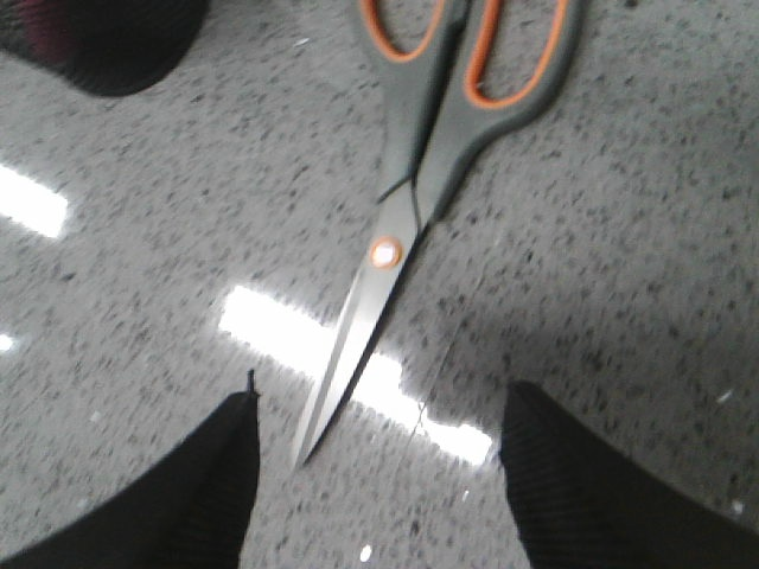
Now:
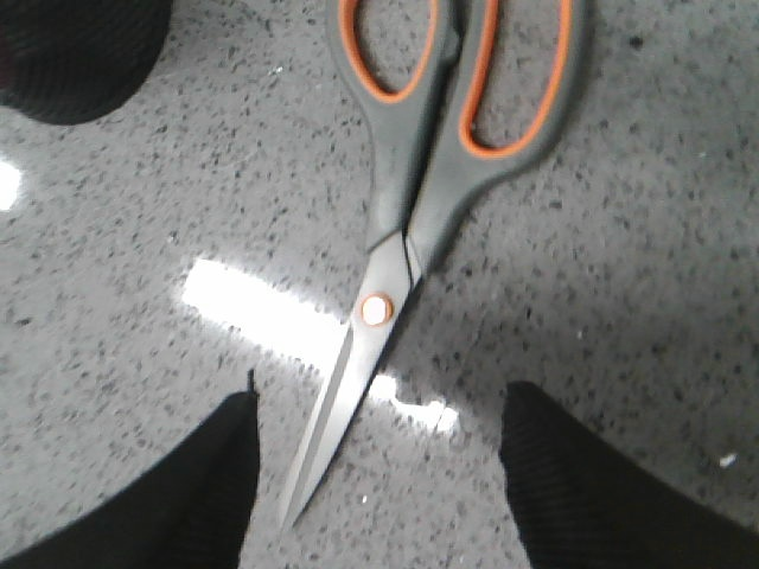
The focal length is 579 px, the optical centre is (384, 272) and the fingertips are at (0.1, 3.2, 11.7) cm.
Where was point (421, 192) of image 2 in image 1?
[430, 144]
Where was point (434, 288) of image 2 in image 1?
[441, 236]
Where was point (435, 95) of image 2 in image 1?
[445, 56]
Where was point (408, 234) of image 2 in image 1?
[417, 183]
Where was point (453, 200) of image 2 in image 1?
[460, 149]
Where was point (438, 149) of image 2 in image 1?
[446, 105]
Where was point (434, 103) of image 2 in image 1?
[443, 64]
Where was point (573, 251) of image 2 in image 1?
[572, 197]
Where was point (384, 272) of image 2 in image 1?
[394, 218]
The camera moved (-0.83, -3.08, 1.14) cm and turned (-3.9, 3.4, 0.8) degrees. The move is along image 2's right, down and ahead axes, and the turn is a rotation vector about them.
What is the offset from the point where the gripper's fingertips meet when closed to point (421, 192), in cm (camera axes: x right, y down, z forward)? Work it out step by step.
In image 1: (430, 144)
Lens distortion: small
With the camera's turn undone = (430, 144) rotated by (3.9, -3.4, -0.8) degrees = (394, 102)
Disparity in y = 102 - 192 = -90 px
Pixels from centre = 102 - 272 = -170 px
Depth = (focal length · move down - pixels from centre · move ahead) / disparity = (579 · (-3.08) - (-170) · 1.14) / (-90) = (-1783.32 - (-193.8)) / (-90) = -1589.52 / (-90) = 17.7 cm
Right of the camera = (x - centre x) · depth / focal length = (421 - 384) · 17.7 / 579 = 1.1 cm
Down from the camera = (y - centre y) · depth / focal length = (192 - 272) · 17.7 / 579 = -2.4 cm
Offset = (right, down, depth) - fingertips = (1.1, -2.4, 17.7) - (0.1, 3.2, 11.7) = (1.0, -5.6, 6.0) cm
Between the fingers? no
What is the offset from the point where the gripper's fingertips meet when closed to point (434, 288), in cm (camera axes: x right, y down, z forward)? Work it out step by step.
In image 1: (441, 236)
Lens distortion: small
With the camera's turn undone = (441, 236) rotated by (3.9, -3.4, -0.8) degrees = (406, 196)
Disparity in y = 196 - 288 = -92 px
Pixels from centre = 196 - 272 = -76 px
Depth = (focal length · move down - pixels from centre · move ahead) / disparity = (579 · (-3.08) - (-76) · 1.14) / (-92) = (-1783.32 - (-86.64)) / (-92) = -1696.68 / (-92) = 18.4 cm
Right of the camera = (x - centre x) · depth / focal length = (434 - 384) · 18.4 / 579 = 1.6 cm
Down from the camera = (y - centre y) · depth / focal length = (288 - 272) · 18.4 / 579 = 0.5 cm
Offset = (right, down, depth) - fingertips = (1.6, 0.5, 18.4) - (0.1, 3.2, 11.7) = (1.5, -2.7, 6.7) cm
Between the fingers? no
